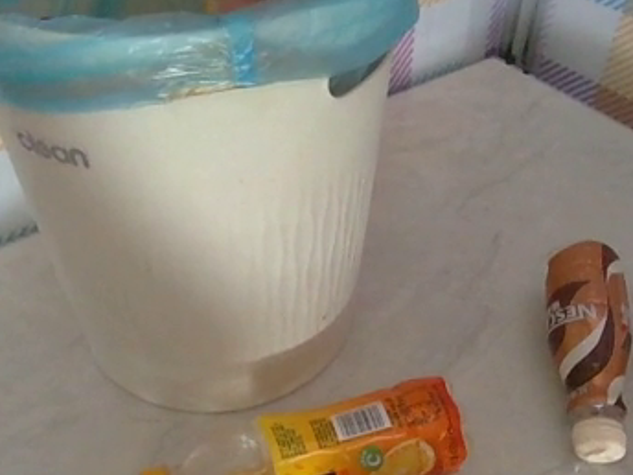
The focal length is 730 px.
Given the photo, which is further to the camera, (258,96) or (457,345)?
(457,345)

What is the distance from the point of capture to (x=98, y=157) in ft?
1.141

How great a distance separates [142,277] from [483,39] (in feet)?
2.209

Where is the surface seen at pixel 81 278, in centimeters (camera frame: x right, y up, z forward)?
(-14.7, -2.6, 44.3)

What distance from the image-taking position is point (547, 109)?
836 millimetres

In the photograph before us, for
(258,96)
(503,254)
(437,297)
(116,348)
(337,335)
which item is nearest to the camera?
(258,96)

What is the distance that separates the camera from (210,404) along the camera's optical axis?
1.659ft

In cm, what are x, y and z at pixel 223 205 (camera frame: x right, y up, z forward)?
(-4.9, 1.6, 37.5)

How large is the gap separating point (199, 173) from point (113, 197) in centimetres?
5.0

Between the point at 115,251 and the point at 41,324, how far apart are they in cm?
21.8

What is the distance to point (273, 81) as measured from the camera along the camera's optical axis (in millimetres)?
320

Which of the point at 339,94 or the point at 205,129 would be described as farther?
the point at 339,94

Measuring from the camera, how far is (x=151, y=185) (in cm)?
35.8

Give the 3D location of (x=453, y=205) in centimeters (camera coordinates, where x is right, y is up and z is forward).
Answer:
(12.9, 3.0, 70.2)

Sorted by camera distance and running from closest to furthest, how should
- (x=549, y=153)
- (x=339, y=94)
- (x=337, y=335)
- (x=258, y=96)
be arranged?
(x=258, y=96) < (x=339, y=94) < (x=337, y=335) < (x=549, y=153)

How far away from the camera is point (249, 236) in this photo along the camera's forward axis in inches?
15.64

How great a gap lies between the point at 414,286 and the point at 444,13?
40.5cm

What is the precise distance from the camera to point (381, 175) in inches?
29.07

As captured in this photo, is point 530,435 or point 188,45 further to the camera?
point 530,435

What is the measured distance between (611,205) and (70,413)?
20.49 inches

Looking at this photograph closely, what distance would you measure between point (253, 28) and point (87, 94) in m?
0.078

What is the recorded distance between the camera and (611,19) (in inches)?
34.02

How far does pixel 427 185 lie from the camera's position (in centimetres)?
72.5
